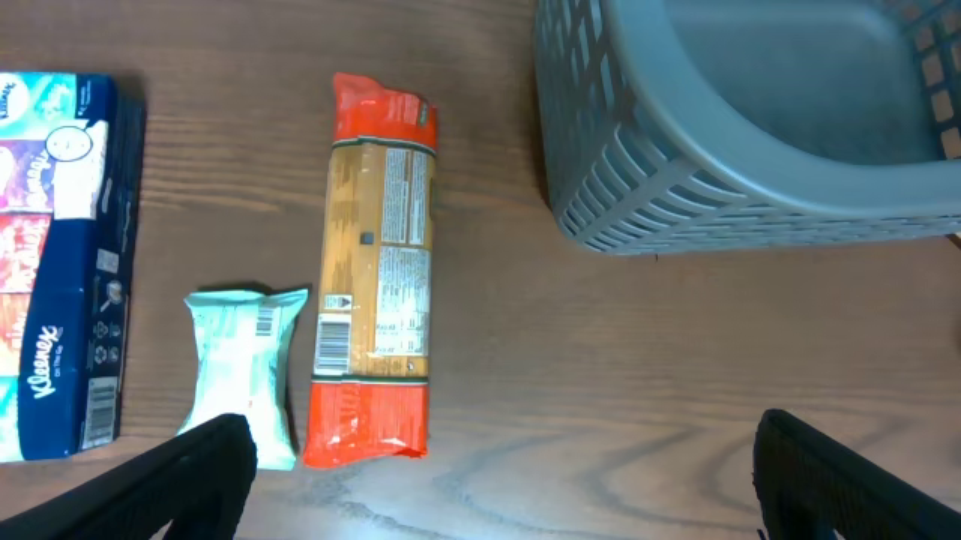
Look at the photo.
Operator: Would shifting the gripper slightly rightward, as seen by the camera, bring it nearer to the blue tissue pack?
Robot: no
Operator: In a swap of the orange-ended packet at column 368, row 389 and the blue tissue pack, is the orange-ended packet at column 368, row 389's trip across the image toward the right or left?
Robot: left
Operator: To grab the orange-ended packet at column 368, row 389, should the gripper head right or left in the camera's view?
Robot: left
